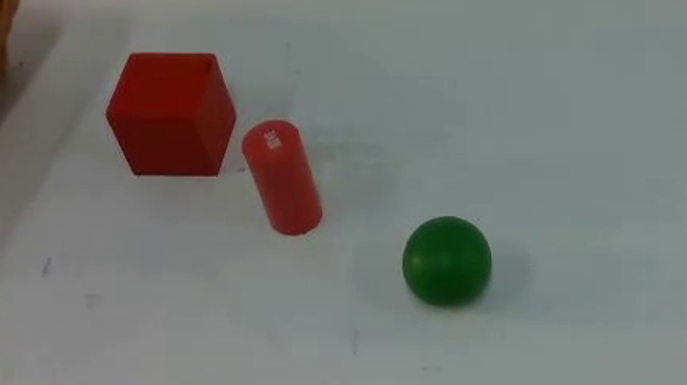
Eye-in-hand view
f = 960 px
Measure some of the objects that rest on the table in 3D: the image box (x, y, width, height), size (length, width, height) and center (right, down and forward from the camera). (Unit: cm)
green ball: [403, 216, 88, 90], [4.2, 3.2, 3.6], [5.1, 3.8, 46.3] cm
red cylinder: [242, 120, 80, 115], [2.9, 2.2, 6.2], [-2.9, -0.4, 50.2] cm

